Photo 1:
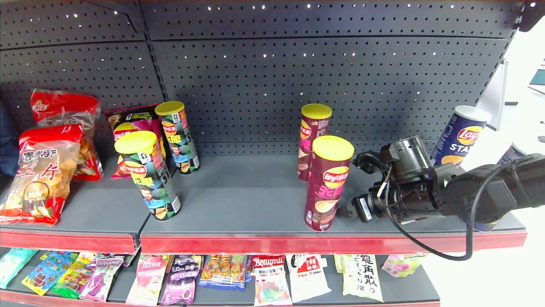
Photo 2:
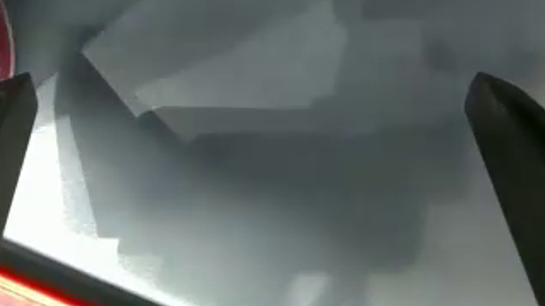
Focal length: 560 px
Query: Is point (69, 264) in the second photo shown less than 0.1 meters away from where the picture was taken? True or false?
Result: false
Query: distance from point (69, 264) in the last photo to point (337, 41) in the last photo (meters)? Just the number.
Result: 0.092
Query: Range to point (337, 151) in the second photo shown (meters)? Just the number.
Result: 0.152
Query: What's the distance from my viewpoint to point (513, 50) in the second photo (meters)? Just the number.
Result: 0.156
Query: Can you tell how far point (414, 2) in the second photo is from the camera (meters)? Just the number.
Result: 0.152
